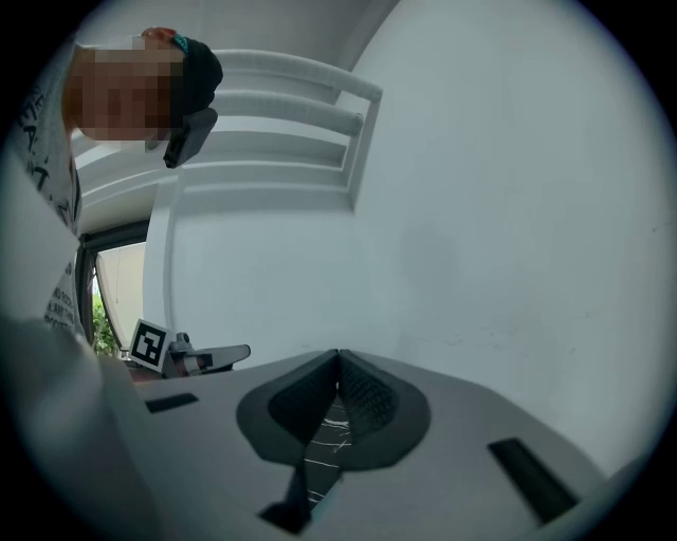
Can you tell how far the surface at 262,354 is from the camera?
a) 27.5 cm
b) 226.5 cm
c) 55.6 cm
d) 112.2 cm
c) 55.6 cm
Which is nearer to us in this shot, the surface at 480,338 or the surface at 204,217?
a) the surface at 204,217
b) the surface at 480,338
b) the surface at 480,338
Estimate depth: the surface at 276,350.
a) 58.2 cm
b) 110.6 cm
a) 58.2 cm
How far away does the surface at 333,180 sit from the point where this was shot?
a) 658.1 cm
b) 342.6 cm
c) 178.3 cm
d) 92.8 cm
d) 92.8 cm
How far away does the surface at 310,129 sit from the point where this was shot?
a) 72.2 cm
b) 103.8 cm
a) 72.2 cm
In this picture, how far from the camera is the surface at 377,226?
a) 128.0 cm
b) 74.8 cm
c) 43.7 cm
b) 74.8 cm
